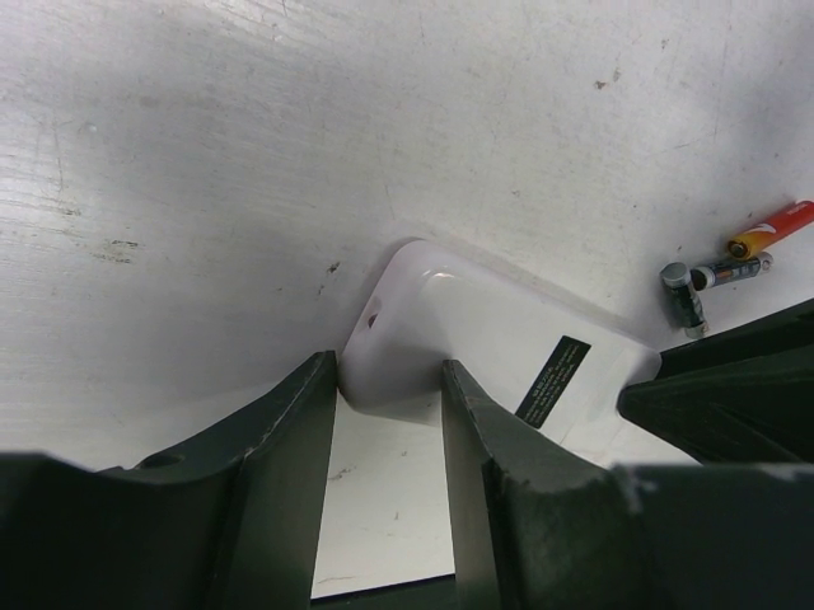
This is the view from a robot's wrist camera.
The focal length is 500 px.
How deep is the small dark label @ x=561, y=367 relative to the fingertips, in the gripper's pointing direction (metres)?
0.014 m
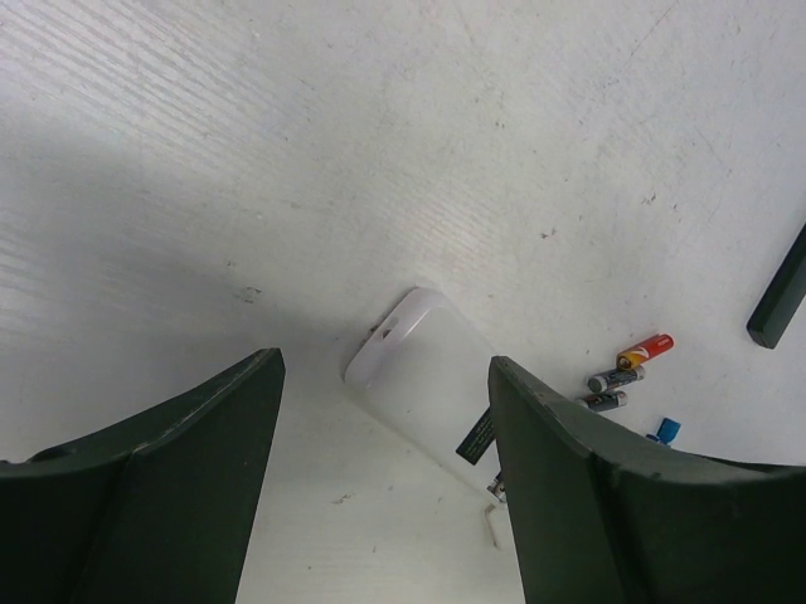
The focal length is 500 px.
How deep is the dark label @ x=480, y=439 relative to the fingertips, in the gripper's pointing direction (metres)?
0.016 m
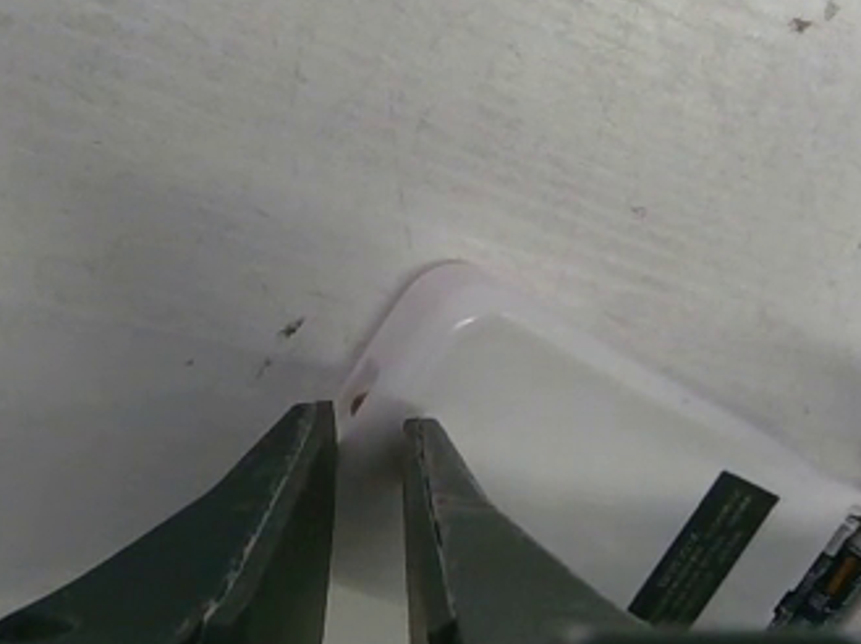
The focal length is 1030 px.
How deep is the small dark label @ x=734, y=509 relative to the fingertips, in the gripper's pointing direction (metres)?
0.009 m
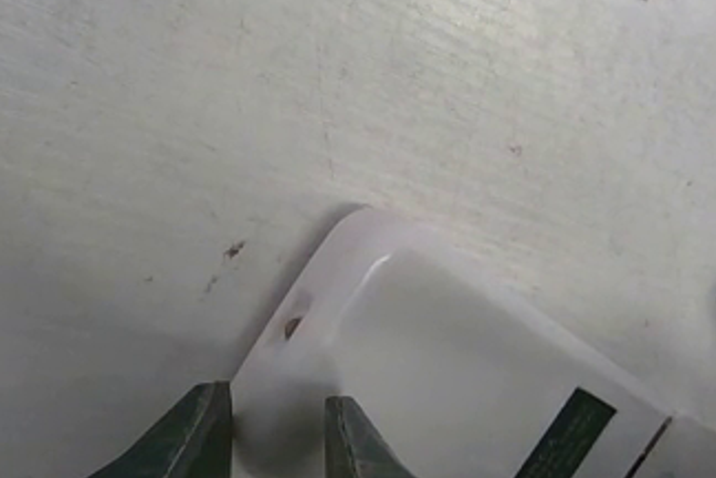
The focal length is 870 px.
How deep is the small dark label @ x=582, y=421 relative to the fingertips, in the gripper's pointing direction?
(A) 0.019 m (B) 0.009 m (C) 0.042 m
A
